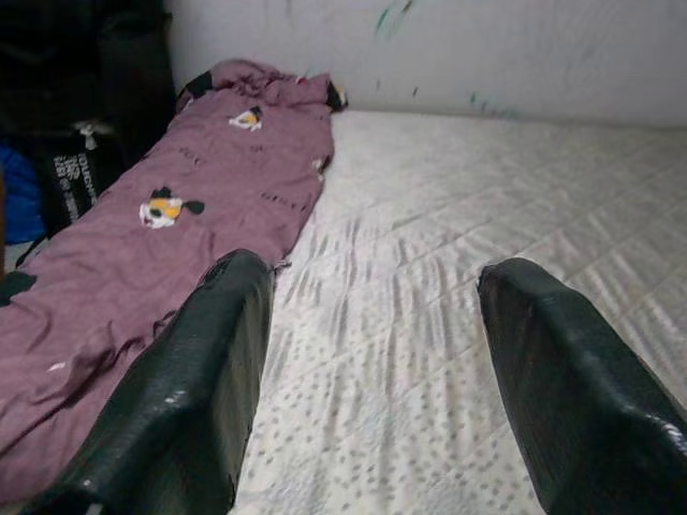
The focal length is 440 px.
Which one is more in the foreground, the spot at pixel column 502, row 266 or the spot at pixel column 49, row 197?
Options: the spot at pixel column 49, row 197 | the spot at pixel column 502, row 266
the spot at pixel column 502, row 266

What's the camera's distance to the spot at pixel column 88, row 201?
Options: 34.9 centimeters | 127.2 centimeters | 242.8 centimeters | 66.6 centimeters
127.2 centimeters

between the spot at pixel column 97, row 296 and the spot at pixel column 261, row 200 which is further from camera
Options: the spot at pixel column 261, row 200 | the spot at pixel column 97, row 296
the spot at pixel column 261, row 200

For this image, determine the depth of the spot at pixel column 91, row 236.
Options: 47.8 centimeters | 74.5 centimeters
74.5 centimeters

